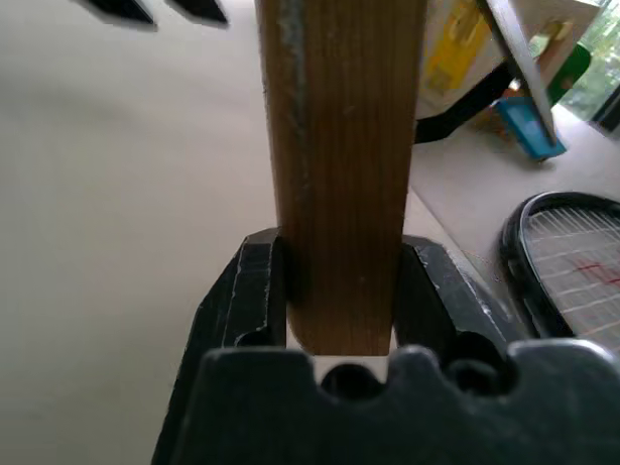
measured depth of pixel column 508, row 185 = 34.6 cm
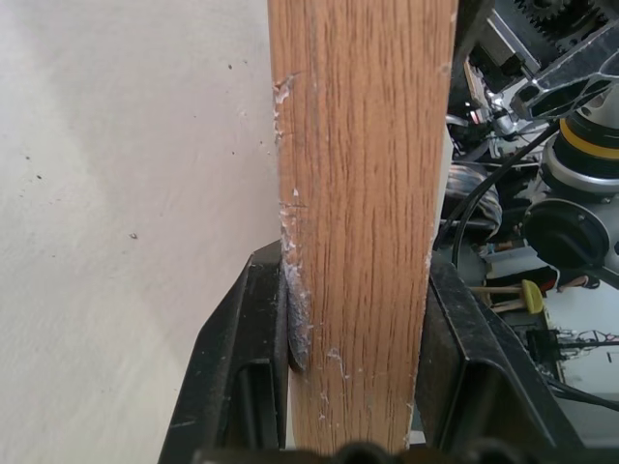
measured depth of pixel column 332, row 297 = 7.1 cm
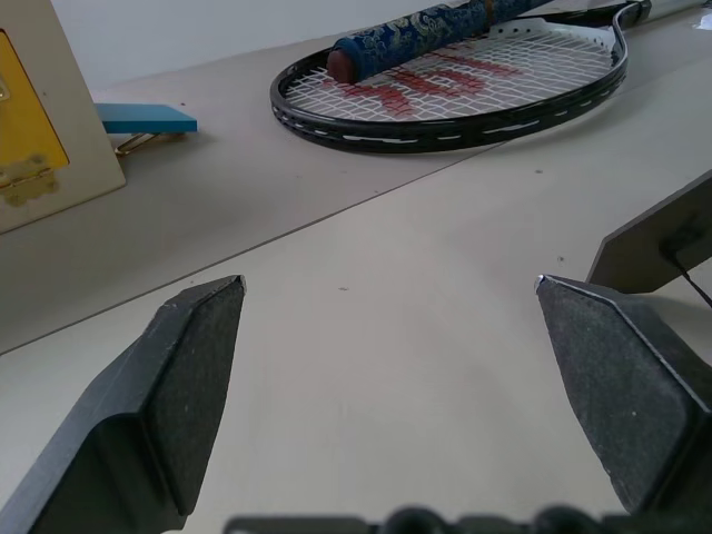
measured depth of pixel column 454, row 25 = 37.0 cm
